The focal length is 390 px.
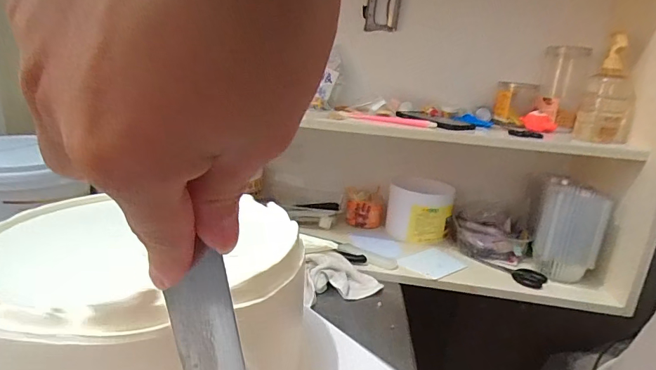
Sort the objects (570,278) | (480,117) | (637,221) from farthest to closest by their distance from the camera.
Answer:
(480,117) → (570,278) → (637,221)

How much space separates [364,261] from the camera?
0.744 m

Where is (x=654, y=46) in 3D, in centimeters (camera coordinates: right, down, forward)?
(55.3, -23.5, 66.7)

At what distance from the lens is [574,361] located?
0.974 m

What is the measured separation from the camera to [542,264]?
79.4 cm

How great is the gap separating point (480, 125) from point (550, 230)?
24.2 cm

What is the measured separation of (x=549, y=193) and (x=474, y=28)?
0.419m

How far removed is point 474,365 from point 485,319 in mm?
158

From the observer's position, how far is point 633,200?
26.63 inches

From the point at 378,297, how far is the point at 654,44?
0.633 meters

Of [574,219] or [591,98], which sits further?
[591,98]

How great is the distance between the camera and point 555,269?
78.0 centimetres

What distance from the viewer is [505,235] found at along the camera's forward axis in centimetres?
86.3

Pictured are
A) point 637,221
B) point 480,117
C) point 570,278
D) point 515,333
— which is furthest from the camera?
point 515,333

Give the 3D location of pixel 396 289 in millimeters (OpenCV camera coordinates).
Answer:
(126, 192, 727)

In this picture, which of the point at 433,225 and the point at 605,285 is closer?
the point at 605,285

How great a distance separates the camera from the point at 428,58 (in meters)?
0.909

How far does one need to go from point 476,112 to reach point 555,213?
0.271m

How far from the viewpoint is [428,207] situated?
0.845 meters

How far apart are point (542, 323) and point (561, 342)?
0.280ft

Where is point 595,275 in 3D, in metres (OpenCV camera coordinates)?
(0.493, 0.166, 0.727)

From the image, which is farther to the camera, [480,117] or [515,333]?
[515,333]

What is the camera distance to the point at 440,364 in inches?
44.98
